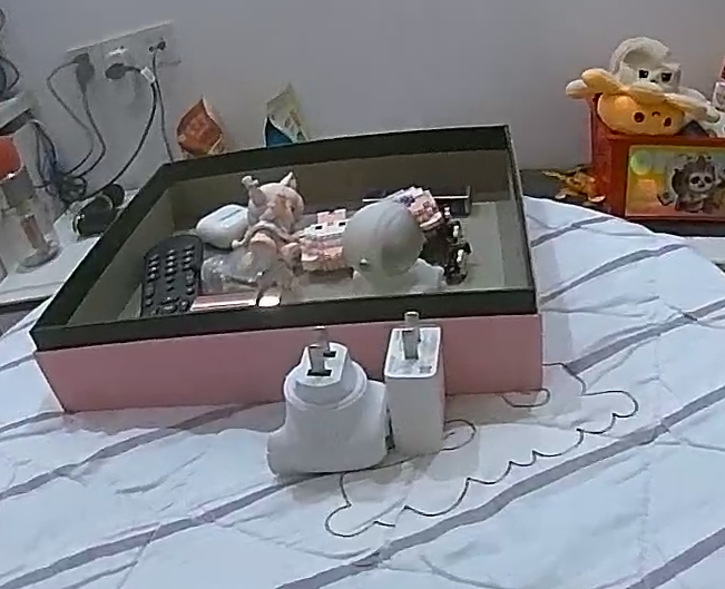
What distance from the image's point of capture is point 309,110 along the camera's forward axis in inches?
52.36

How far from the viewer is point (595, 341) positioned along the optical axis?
0.364 m

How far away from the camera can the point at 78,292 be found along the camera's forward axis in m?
0.421

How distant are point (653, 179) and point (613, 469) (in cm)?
89.9

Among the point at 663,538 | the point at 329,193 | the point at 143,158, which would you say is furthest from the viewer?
the point at 143,158

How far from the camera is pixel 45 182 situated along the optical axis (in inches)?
55.32

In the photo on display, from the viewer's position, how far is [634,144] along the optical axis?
40.70 inches

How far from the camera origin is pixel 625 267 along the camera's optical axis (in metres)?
0.418

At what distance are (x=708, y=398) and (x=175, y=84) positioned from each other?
124.9 centimetres

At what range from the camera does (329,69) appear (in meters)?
1.283

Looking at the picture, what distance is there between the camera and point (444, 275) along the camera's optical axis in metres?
0.432

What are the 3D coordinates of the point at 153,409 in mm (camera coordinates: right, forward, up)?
(-120, 377, -63)

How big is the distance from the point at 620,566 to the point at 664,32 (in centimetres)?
117.9

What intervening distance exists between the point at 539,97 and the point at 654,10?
28.6 cm

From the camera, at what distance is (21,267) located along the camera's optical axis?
1250 mm

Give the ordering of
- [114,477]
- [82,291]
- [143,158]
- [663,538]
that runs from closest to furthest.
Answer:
[663,538] → [114,477] → [82,291] → [143,158]

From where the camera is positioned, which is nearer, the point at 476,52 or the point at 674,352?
the point at 674,352

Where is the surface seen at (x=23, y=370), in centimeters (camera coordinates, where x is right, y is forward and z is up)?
(-23.4, 43.3, -4.4)

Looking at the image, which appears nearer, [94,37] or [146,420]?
[146,420]

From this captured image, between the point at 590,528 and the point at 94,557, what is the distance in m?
0.228

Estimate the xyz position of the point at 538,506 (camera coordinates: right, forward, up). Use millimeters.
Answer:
(76, 278, -90)

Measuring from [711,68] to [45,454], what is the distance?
128.5cm
